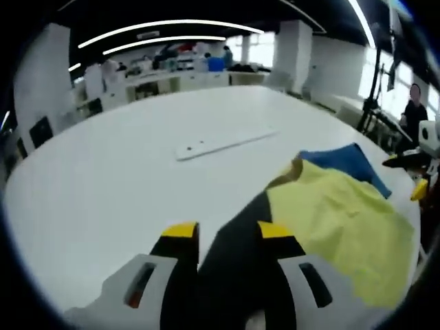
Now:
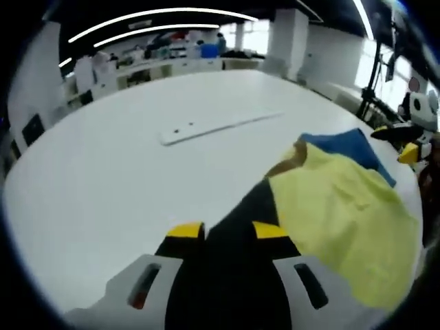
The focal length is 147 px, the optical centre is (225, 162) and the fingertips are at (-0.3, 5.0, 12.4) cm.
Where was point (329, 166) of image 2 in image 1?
[323, 179]
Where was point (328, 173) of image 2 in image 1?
[321, 186]
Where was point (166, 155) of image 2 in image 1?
[176, 170]
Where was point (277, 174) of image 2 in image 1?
[274, 187]
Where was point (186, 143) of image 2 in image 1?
[197, 160]
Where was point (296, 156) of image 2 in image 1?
[292, 171]
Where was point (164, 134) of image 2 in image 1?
[177, 150]
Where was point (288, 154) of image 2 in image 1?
[285, 169]
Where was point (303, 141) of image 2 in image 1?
[300, 158]
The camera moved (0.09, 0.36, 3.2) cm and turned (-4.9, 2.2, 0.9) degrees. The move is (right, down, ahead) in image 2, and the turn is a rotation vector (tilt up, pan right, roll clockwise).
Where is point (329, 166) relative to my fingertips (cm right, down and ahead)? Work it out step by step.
In image 1: (323, 179)
Lens distortion: too large to triangulate
Depth by eye ≈ 18.6 cm
Right of the camera ≈ 16.2 cm
Down from the camera ≈ 0.6 cm
From the fingertips = (right, down, depth) − fingertips = (16.2, 0.6, 18.6) − (-0.3, 5.0, 12.4) = (16.5, -4.4, 6.2) cm
Between the fingers? no
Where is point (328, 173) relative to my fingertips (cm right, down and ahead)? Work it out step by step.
In image 1: (321, 186)
Lens distortion: large, but it mostly cancels out here
Corrected for the turn = (321, 186) rotated by (4.9, -2.2, -0.9) degrees = (313, 171)
Parallax in x = 313 − 328 = -15 px
Pixels from centre = 313 − 225 = 88 px
Depth = (focal length × move right − pixels from centre × move ahead) ÷ parallax = (147 × 0.09 − 88 × 3.2) ÷ (-15) = (13.23 − 281.6) ÷ (-15) = -268.37 ÷ (-15) = 17.9 cm
Right of the camera ≈ 15.3 cm
Down from the camera ≈ 1.7 cm
From the fingertips = (right, down, depth) − fingertips = (15.3, 1.7, 17.9) − (-0.3, 5.0, 12.4) = (15.6, -3.3, 5.5) cm
Between the fingers? no
